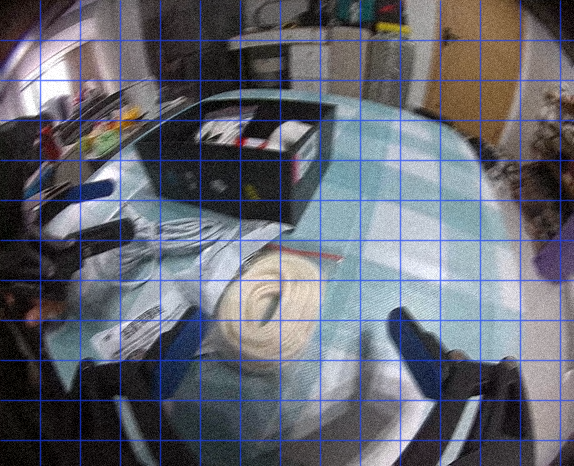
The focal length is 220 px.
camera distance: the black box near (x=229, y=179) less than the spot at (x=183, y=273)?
No
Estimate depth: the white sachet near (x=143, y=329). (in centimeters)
About 11.1 centimetres
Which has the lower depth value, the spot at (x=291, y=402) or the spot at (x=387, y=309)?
The spot at (x=291, y=402)
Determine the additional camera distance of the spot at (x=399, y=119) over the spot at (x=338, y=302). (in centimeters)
About 21.7 centimetres
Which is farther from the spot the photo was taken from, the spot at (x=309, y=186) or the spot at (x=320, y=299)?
The spot at (x=309, y=186)
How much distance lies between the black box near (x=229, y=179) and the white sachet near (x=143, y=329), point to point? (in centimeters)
About 12.5 centimetres
